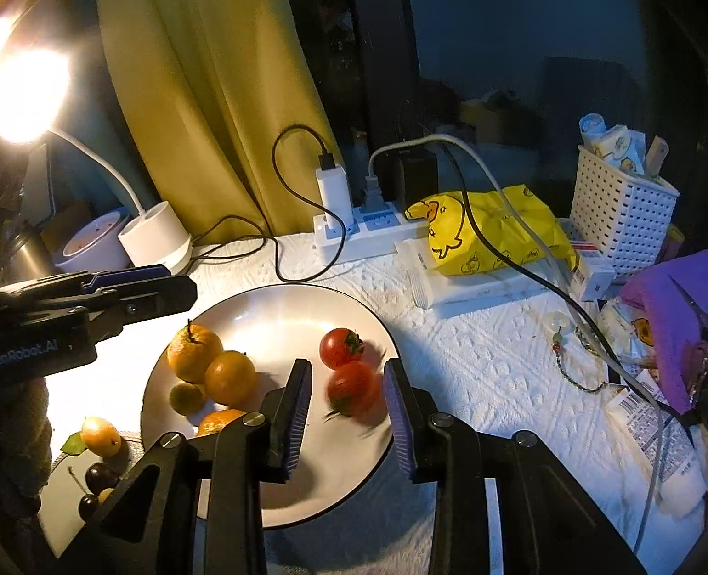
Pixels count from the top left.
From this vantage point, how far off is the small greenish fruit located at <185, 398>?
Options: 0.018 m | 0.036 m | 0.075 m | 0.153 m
0.153 m
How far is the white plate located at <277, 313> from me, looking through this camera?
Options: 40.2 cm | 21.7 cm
21.7 cm
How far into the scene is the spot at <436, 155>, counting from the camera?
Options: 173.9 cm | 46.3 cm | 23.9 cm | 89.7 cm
23.9 cm
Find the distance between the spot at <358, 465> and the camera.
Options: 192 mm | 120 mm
120 mm
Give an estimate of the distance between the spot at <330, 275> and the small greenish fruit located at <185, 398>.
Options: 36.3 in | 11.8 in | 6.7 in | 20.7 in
6.7 in
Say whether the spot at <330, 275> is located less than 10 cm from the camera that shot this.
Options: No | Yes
No
